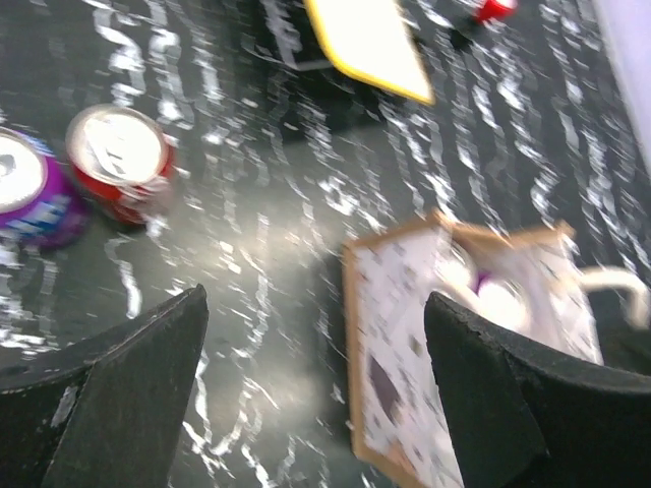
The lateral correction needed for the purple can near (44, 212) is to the left.
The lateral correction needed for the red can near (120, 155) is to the left.
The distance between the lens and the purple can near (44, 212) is 25 centimetres.
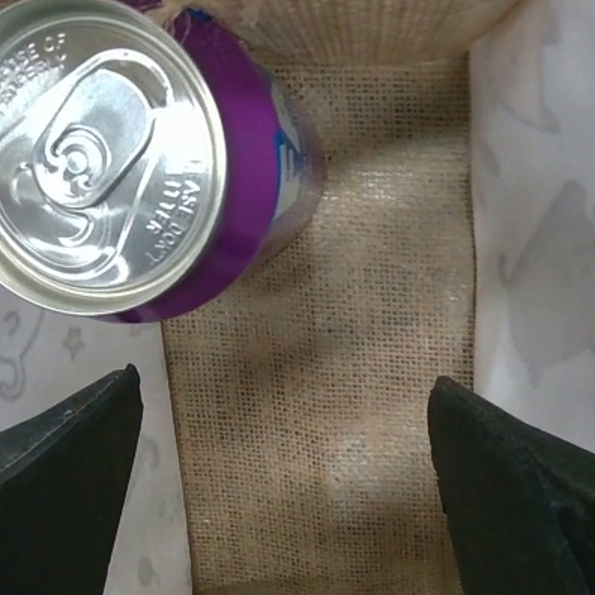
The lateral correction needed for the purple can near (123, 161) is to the left.
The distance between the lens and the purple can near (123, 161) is 10 centimetres.
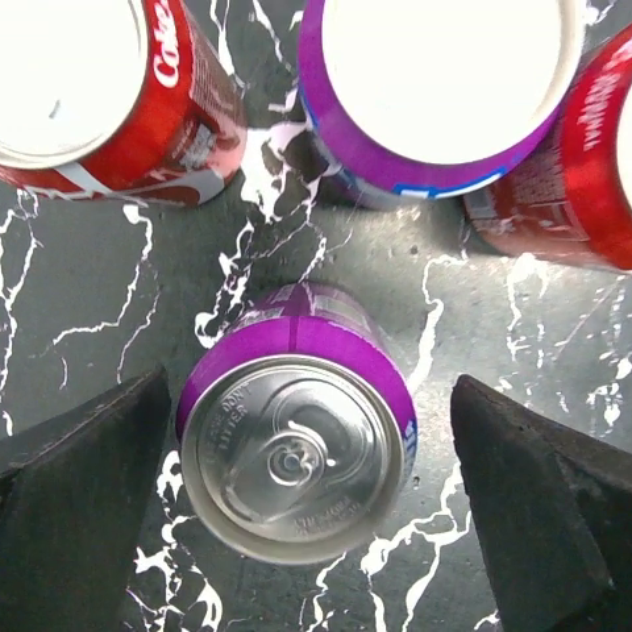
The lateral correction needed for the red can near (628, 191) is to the right.
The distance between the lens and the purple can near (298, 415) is 12 centimetres.
